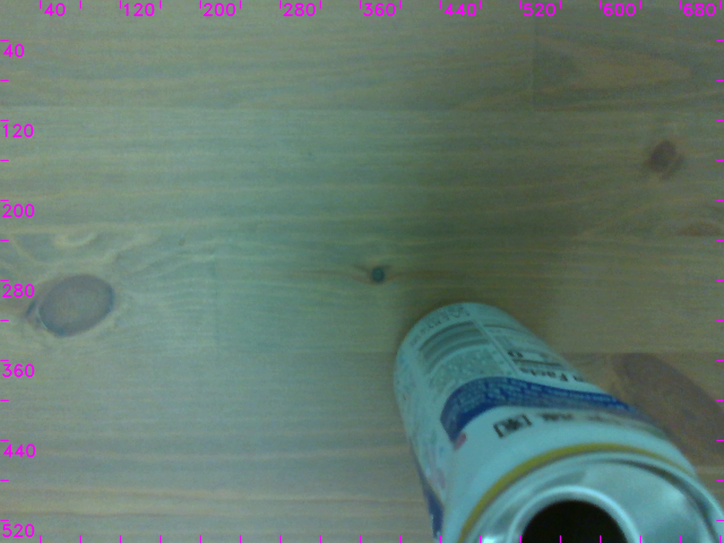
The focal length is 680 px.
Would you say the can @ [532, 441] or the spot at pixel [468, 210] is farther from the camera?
The spot at pixel [468, 210].
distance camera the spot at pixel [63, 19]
0.245 metres.
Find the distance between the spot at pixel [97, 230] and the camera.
0.253 metres.
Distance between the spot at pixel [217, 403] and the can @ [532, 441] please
0.154 metres.
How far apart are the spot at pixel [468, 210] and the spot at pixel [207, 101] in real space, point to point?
0.104 metres.
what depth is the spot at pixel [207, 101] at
0.250 metres.
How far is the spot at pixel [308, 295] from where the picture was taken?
0.260 metres.
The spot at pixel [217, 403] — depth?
0.263 metres.
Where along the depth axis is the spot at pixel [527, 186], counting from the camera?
0.258 metres.
